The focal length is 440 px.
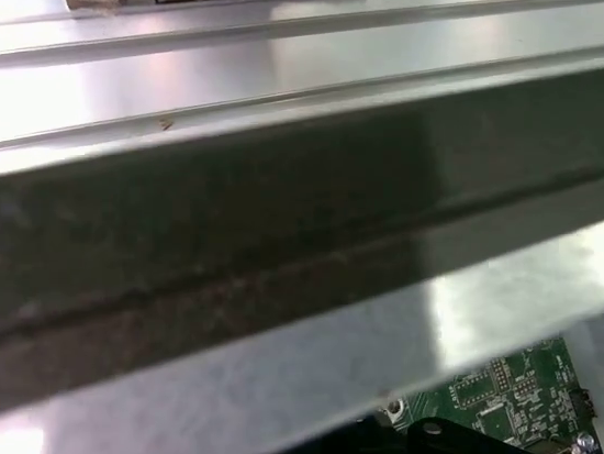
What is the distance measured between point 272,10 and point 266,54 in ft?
0.083

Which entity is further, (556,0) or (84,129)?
(556,0)

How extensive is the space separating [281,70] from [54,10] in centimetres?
11.0

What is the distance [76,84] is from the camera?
0.644ft

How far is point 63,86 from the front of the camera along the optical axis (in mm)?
195

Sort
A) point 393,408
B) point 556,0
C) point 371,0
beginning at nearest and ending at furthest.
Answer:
point 393,408 < point 371,0 < point 556,0

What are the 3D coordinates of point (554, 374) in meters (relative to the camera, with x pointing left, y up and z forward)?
(-0.119, -0.069, 0.207)

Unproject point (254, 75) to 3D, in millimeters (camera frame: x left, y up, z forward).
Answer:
(24, 78, 222)

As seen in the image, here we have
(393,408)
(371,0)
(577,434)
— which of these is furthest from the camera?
(371,0)

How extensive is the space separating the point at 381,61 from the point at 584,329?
18.2cm

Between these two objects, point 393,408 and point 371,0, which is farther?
point 371,0

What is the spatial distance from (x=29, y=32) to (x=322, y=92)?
0.141m

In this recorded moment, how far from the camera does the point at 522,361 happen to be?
0.203 m

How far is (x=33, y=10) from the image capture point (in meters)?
0.193

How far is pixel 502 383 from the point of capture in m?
0.199

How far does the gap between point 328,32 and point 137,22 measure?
0.099 metres

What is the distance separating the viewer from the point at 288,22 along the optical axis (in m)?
0.231

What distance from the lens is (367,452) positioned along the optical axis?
0.097 m

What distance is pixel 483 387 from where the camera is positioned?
0.642ft

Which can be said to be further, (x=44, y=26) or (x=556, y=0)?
(x=556, y=0)

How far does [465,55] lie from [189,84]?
16.3 centimetres

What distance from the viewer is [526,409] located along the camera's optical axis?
0.656 feet

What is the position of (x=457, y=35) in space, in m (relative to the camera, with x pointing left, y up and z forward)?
(-0.093, 0.115, 0.260)
